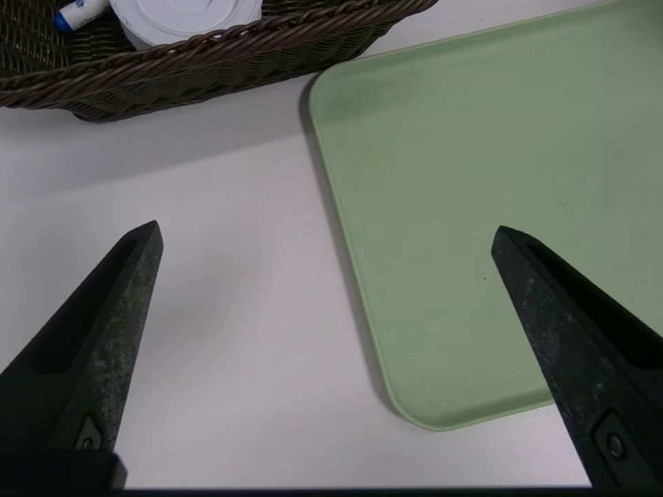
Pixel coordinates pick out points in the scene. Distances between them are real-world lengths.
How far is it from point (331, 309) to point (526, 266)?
0.688 feet

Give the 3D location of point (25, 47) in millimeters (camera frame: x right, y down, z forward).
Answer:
(-213, -140, 290)

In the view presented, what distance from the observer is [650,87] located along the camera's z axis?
14.14 inches

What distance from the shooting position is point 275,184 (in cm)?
32.9

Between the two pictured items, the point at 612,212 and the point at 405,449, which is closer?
the point at 405,449

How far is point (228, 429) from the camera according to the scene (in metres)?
0.288

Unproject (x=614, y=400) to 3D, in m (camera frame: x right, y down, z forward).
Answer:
(0.048, 0.026, 0.080)

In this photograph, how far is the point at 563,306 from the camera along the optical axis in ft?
0.308

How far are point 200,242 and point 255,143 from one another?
8.7cm

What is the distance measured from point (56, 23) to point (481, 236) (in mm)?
356

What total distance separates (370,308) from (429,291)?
0.140ft

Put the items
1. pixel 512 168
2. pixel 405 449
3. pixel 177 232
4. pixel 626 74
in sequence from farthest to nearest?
1. pixel 626 74
2. pixel 512 168
3. pixel 177 232
4. pixel 405 449

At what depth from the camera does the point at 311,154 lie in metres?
0.336

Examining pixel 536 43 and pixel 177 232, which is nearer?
pixel 177 232

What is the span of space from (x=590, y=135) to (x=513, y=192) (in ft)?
0.251

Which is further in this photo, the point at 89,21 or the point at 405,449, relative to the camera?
the point at 89,21

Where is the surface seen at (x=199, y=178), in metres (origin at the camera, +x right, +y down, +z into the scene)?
(-0.099, -0.053, 0.327)

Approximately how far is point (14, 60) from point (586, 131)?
1.332 feet

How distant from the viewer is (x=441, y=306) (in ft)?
1.027

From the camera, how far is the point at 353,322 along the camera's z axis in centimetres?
30.9

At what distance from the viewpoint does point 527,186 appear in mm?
336

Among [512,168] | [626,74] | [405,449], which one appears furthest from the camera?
[626,74]

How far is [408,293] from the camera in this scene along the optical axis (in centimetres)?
31.4
